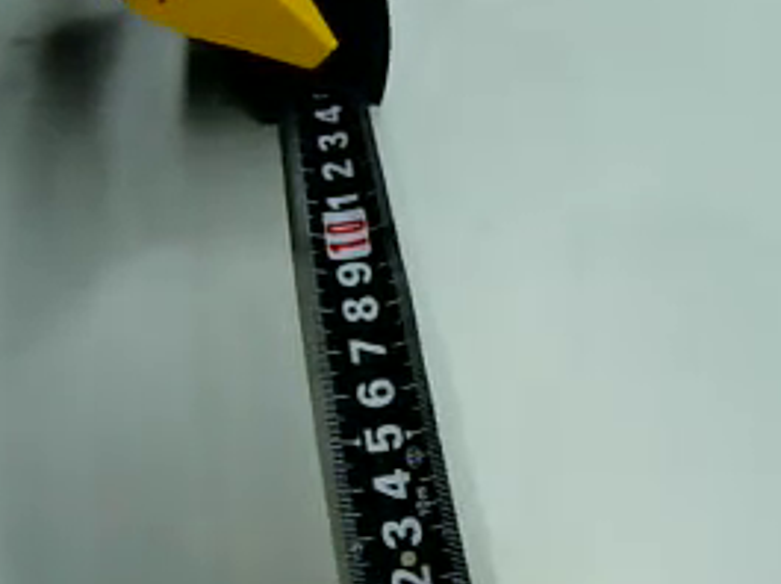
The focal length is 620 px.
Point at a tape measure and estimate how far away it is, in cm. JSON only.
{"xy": [387, 485], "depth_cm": 11.4}
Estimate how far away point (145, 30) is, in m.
0.18
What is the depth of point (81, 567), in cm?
12.7
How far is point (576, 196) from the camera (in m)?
0.16
